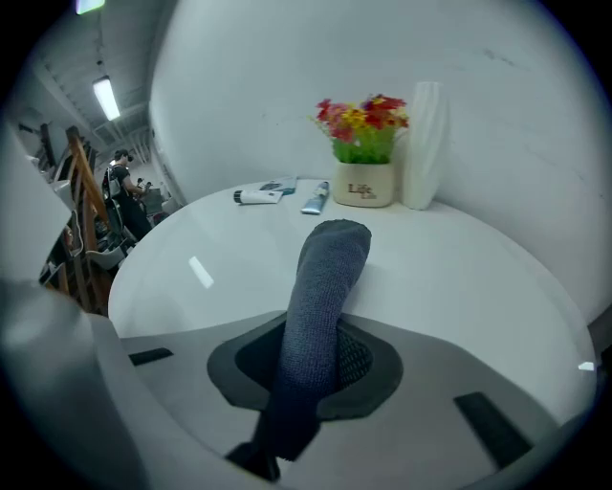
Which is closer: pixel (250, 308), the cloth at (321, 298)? the cloth at (321, 298)
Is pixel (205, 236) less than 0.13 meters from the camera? no
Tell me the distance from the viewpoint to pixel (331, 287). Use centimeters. 8.8 centimeters
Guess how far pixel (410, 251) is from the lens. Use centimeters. 16.6 centimeters
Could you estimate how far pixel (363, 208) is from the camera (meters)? 0.256 meters
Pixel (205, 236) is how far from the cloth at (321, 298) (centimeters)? 29.5 centimeters
